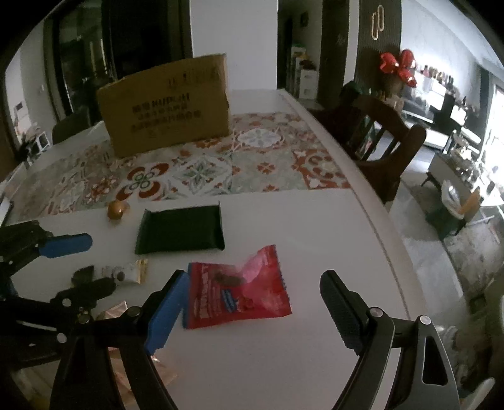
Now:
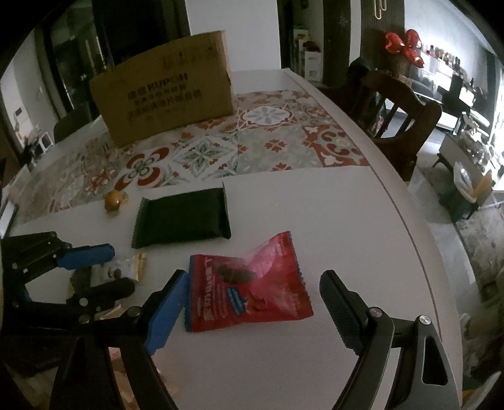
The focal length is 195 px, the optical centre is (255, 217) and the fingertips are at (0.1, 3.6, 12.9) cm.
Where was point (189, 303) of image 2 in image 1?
[187, 303]
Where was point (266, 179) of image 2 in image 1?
[256, 199]
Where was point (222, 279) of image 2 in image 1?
[217, 283]
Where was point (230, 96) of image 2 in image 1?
[227, 118]
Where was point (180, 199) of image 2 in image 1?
[179, 213]
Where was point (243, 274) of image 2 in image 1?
[235, 279]
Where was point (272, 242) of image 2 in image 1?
[260, 253]
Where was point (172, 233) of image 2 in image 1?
[172, 243]
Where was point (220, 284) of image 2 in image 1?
[215, 287]
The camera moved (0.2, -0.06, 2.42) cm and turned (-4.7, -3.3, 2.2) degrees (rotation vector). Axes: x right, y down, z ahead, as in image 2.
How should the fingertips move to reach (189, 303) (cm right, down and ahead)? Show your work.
In image 1: (187, 303)
Lens distortion: too large to triangulate
Depth by eye ≈ 11.6 cm
Right of the camera ≈ -4.4 cm
Down from the camera ≈ 5.8 cm
From the fingertips = (right, down, depth) − fingertips = (-4.4, 5.8, 11.6) − (0.1, 3.6, 12.9) = (-4.5, 2.2, -1.3) cm
If I closed now, would that point be between the fingertips? maybe
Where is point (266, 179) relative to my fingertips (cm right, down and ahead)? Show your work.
In image 1: (256, 199)
Lens distortion: small
Corrected for the turn = (256, 199) rotated by (4.7, 3.3, -2.2) degrees = (266, 182)
Parallax in y = 182 − 179 = 3 px, too small to triangulate
Depth by eye ≈ 18.8 cm
Right of the camera = (x − centre x) × depth ÷ focal length = (266 − 255) × 18.8 ÷ 195 = 1.1 cm
Down from the camera = (y − centre y) × depth ÷ focal length = (179 − 217) × 18.8 ÷ 195 = -3.7 cm
From the fingertips = (right, down, depth) − fingertips = (1.1, -3.7, 18.8) − (0.1, 3.6, 12.9) = (1.0, -7.3, 5.9) cm
If I closed now, would that point be between the fingertips? no
